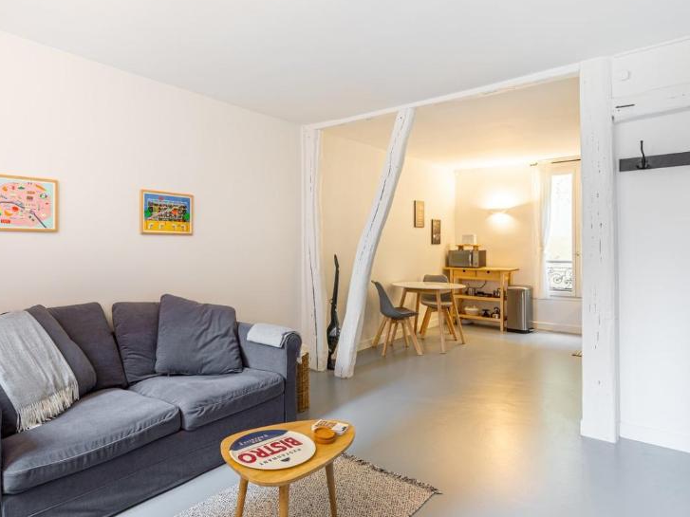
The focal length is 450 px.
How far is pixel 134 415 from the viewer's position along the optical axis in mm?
2101

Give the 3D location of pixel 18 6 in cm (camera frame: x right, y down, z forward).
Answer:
(-169, -131, 216)

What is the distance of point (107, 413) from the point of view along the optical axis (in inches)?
83.2

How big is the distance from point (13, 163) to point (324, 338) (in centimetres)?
307

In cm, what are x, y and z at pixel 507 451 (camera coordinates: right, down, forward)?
(96, 116, 289)

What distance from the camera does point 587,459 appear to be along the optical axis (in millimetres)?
2852

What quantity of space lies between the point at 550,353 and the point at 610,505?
11.0 ft

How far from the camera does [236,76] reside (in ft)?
10.5

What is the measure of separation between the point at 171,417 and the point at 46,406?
58 cm

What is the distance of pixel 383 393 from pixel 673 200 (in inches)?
94.9

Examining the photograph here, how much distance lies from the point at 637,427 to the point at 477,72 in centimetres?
260

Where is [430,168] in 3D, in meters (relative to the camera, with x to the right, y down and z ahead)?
(1.26, -1.37, 7.05)

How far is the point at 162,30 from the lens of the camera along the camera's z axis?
249 cm

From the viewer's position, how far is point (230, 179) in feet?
12.6

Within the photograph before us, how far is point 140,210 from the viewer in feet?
10.3

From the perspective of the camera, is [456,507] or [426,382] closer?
[456,507]

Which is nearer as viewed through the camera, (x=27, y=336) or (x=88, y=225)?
(x=27, y=336)

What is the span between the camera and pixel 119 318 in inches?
110

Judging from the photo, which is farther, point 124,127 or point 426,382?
point 426,382

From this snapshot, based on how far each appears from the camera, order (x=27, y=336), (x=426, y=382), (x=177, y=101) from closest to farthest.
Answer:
(x=27, y=336)
(x=177, y=101)
(x=426, y=382)

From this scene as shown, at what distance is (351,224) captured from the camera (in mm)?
5420

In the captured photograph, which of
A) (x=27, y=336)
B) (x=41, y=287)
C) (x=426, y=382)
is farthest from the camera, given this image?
(x=426, y=382)

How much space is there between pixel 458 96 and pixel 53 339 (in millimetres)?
3355
